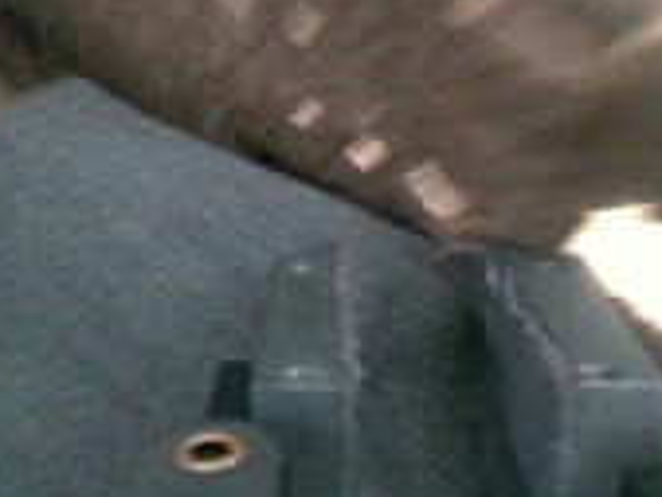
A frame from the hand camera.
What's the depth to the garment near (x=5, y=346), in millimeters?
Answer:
147 mm
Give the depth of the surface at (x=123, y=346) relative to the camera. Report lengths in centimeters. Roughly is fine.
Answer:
14 cm
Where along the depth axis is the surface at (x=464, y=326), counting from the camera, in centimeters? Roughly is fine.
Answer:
13 cm
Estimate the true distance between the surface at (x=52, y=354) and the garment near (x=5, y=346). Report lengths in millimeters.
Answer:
9 mm
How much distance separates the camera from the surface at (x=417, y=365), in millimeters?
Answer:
123 mm
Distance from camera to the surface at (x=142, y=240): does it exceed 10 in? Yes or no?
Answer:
no
